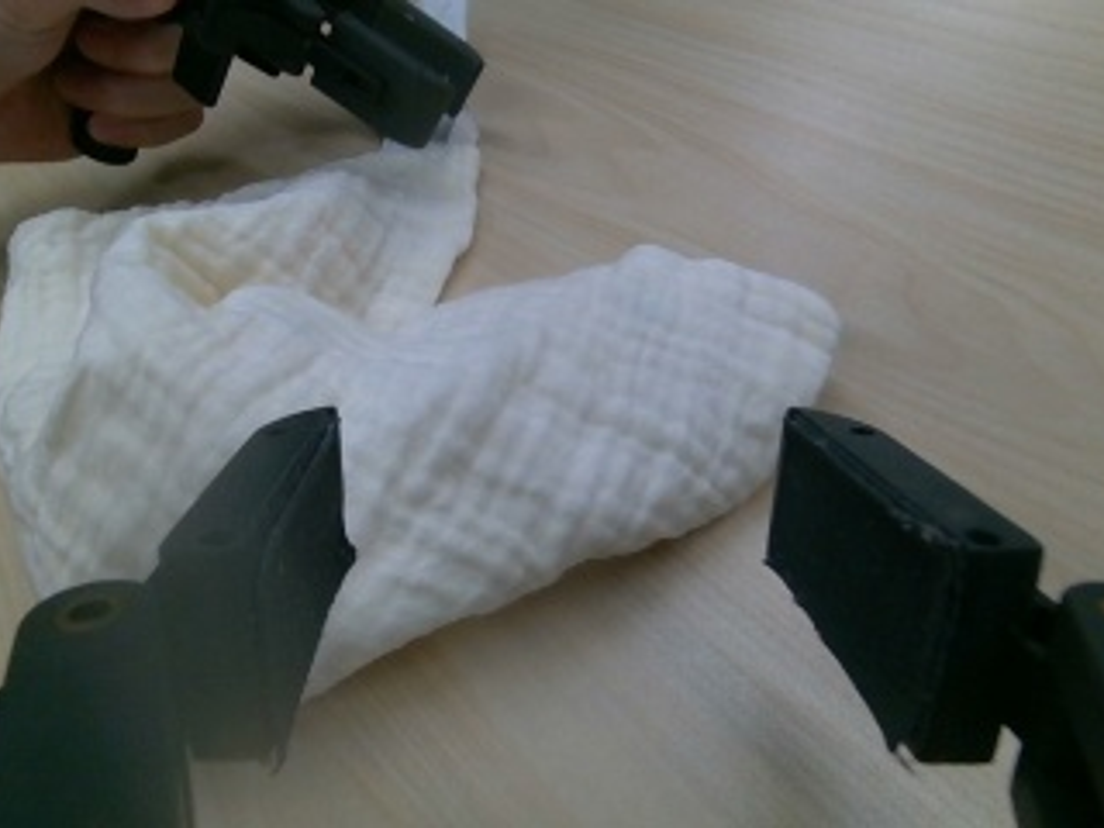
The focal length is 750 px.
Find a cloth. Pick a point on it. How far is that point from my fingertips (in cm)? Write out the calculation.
Where the fingertips would meet: pixel (550, 471), depth ≈ 11.2 cm
Cloth: pixel (453, 398), depth ≈ 14.4 cm
Forward = object depth - fingertip depth = 14.4 - 11.2 = 3.2 cm
Right of the fingertips ≈ -1.6 cm
Down from the fingertips ≈ -1.2 cm
Total distance = sqrt(forward^2 + right^2 + down^2) = sqrt(3.2^2 + (-1.6)^2 + (-1.2)^2) = 3.8 cm
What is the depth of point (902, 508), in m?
0.073
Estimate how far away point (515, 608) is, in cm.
15.6
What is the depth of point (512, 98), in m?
0.283
